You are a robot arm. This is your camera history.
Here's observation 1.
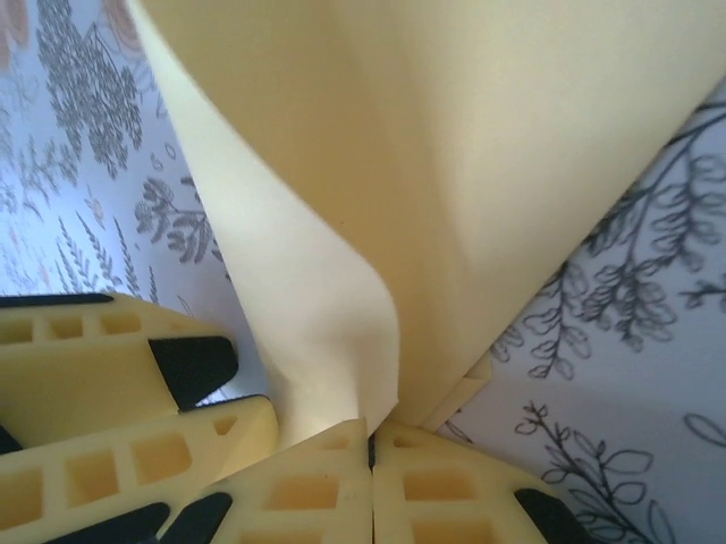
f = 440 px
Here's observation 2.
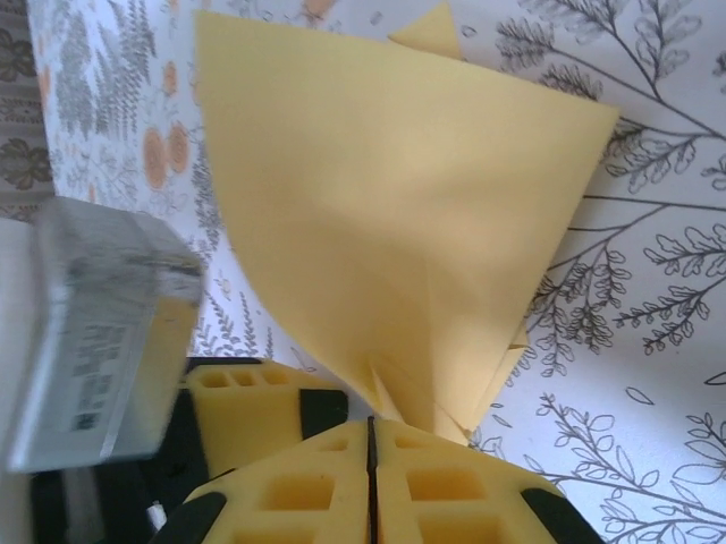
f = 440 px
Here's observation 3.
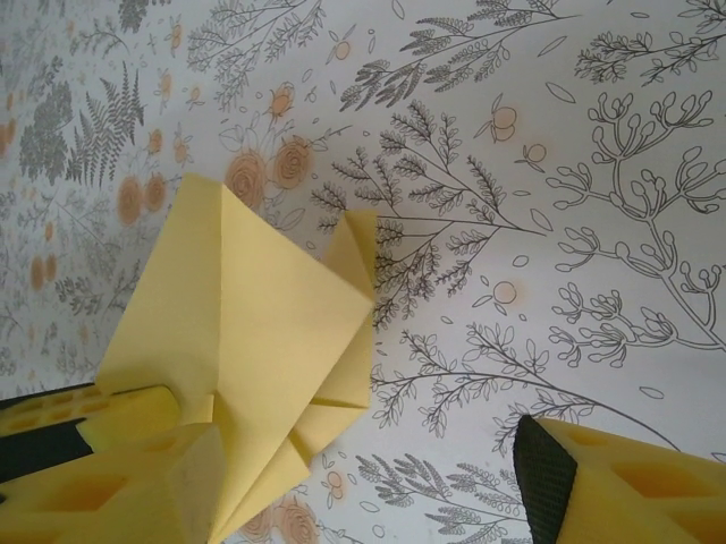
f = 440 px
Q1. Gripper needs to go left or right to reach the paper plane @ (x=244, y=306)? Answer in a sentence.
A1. To grasp the paper plane @ (x=244, y=306), the jaws have to slide left.

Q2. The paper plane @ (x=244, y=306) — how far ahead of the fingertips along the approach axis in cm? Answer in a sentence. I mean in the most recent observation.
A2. The along-axis distance from the fingertips to the paper plane @ (x=244, y=306) works out to 8.9cm.

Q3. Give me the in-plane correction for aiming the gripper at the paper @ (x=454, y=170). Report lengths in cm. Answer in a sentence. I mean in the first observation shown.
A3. The planar move that aligns the end effector with the paper @ (x=454, y=170) is 1.1cm to the right and 5.8cm up.

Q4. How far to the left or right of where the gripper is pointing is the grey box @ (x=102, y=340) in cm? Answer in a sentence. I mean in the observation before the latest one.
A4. The off-center distance of the grey box @ (x=102, y=340) from the gripper centerline is 4.8cm to the left.

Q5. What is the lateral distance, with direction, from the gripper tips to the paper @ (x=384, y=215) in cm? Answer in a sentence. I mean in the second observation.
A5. To line the gripper up with the paper @ (x=384, y=215), it needs to move 0.5cm to the right.

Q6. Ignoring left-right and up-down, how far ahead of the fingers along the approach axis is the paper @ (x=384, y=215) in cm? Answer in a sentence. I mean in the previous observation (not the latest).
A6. The forward offset of the paper @ (x=384, y=215) from the gripper's fingertips along the gripper's axis is 5.9cm.

